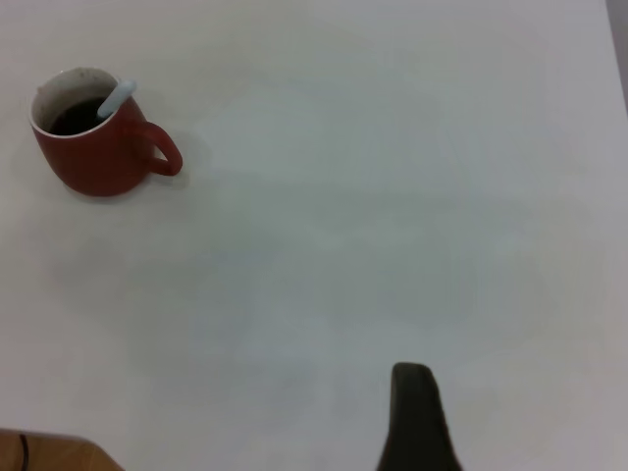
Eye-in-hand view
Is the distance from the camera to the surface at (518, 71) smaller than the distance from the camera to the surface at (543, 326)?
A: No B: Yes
A
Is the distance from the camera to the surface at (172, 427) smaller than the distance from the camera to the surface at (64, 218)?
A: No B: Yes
B
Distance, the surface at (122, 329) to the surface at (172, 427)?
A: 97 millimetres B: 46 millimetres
A
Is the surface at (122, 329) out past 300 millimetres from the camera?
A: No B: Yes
B
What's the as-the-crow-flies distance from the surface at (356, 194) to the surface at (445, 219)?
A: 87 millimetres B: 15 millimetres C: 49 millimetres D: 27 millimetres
A
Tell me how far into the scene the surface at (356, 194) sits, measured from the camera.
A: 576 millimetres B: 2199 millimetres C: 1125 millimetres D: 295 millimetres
A
